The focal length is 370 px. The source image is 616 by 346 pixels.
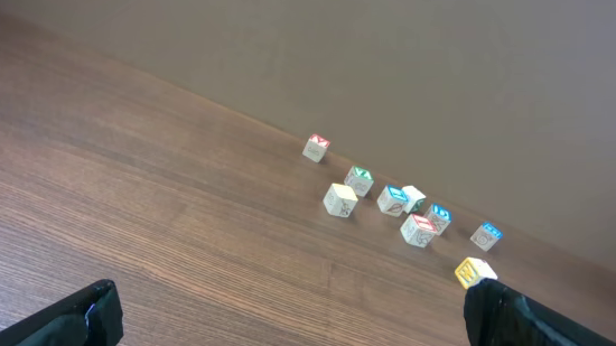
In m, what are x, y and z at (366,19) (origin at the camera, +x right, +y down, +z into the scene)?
(0.087, -0.229, 0.541)

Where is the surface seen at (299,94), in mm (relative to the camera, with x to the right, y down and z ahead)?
(-15, -130, 604)

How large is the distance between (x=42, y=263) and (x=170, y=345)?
0.111m

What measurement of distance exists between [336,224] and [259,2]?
34.9cm

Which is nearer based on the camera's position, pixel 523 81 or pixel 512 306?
pixel 512 306

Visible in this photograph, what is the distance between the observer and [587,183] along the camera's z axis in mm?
640

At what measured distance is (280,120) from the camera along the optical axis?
24.69 inches

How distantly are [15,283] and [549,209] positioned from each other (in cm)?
77.1

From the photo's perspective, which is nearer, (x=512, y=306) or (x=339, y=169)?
(x=512, y=306)

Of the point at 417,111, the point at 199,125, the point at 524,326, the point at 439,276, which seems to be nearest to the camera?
the point at 524,326

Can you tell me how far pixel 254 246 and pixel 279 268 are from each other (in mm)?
33

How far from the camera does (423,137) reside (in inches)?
24.47

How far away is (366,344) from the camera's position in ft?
1.049

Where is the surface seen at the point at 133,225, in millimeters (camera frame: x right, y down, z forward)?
(-155, 47, 319)

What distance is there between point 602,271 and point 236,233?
2.400 ft

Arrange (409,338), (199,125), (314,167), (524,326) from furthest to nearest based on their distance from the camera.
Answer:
1. (314,167)
2. (199,125)
3. (409,338)
4. (524,326)

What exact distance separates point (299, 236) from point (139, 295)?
181 millimetres

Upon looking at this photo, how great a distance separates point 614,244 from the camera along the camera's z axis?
2.283ft

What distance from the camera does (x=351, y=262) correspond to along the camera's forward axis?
40.6cm

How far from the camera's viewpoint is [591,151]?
612 mm

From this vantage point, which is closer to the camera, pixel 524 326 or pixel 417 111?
pixel 524 326

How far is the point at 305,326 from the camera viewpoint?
0.308 m

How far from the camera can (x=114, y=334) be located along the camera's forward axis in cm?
9.2
